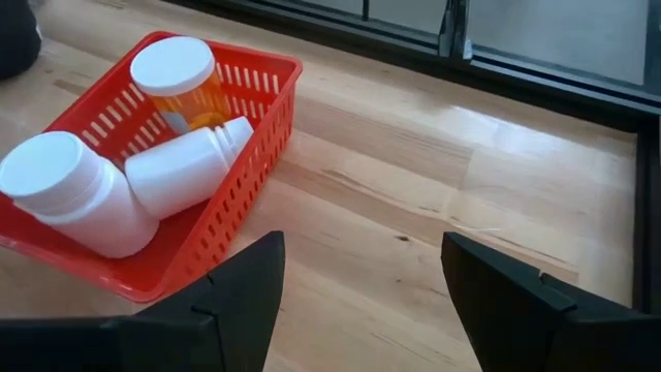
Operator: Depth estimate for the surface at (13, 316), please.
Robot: 7 inches, roughly.
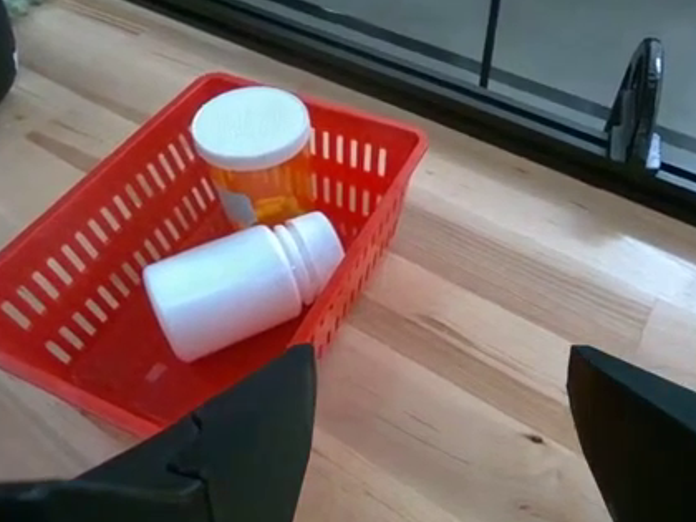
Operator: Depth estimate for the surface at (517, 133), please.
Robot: 11 inches, roughly.
